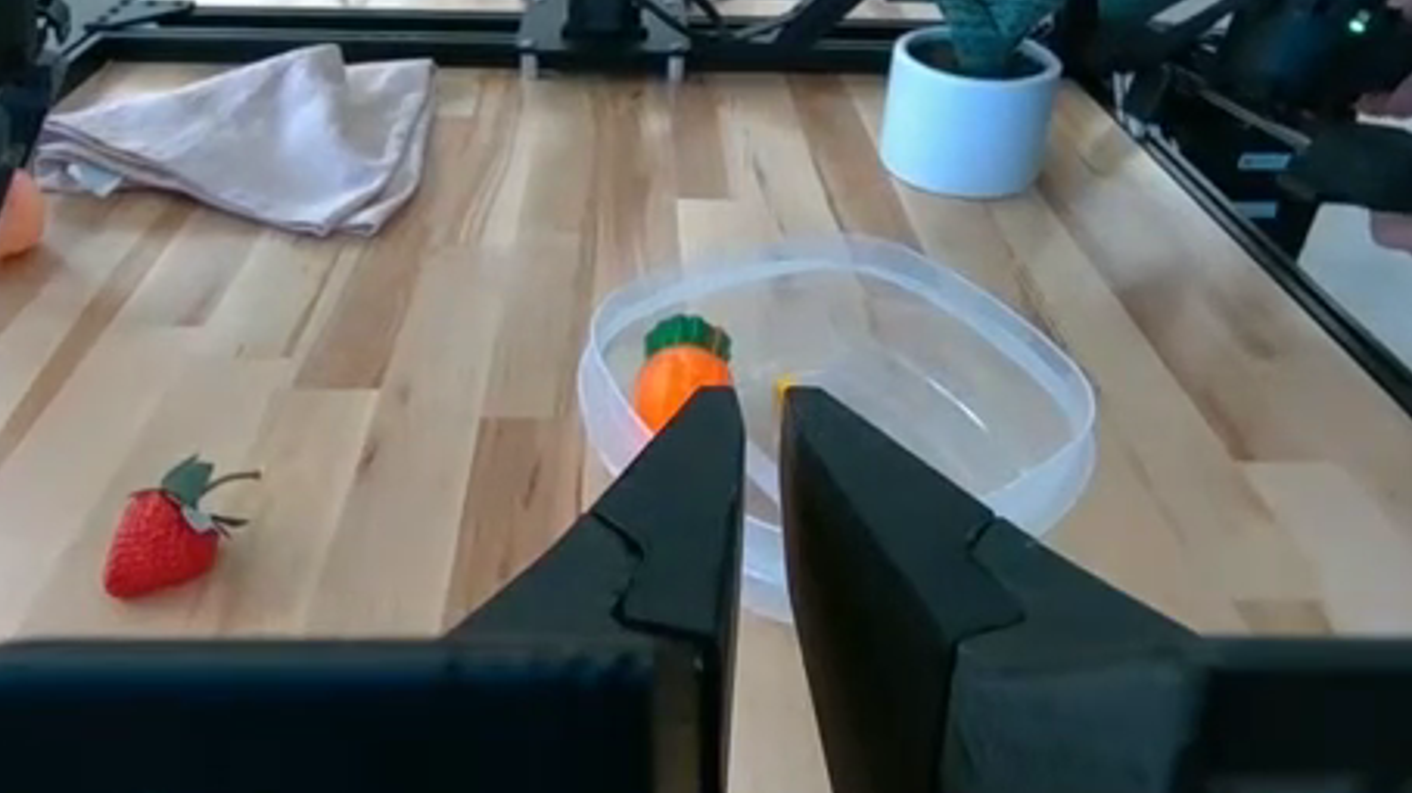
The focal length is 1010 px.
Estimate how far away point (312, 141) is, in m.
0.576
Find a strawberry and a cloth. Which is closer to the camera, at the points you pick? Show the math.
Strawberry: at (169, 536), depth ≈ 32.6 cm
Cloth: at (287, 141), depth ≈ 57.6 cm
Comparison: 32.6 < 57.6
Closer to the camera: strawberry
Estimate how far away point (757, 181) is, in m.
0.597
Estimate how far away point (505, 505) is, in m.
0.367
